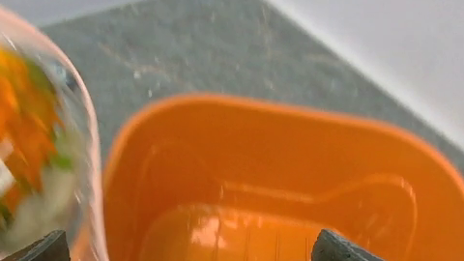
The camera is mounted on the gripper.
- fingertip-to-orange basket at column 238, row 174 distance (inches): 11
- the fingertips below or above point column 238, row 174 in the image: below
